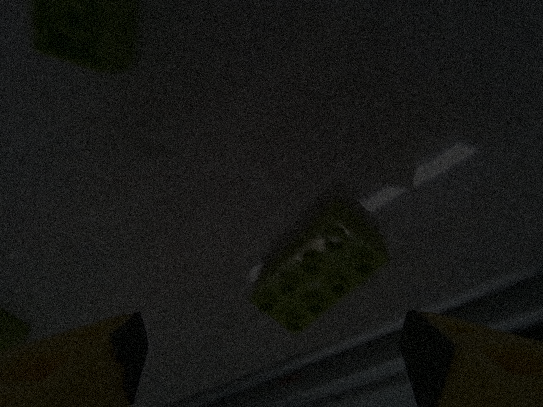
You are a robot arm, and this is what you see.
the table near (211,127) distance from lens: 15.3cm
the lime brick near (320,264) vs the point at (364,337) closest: the lime brick near (320,264)
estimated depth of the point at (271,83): 13.9cm
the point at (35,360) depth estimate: 6.9cm
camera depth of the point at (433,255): 15.6cm
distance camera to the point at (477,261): 15.3cm
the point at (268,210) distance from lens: 16.4cm
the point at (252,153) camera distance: 15.4cm
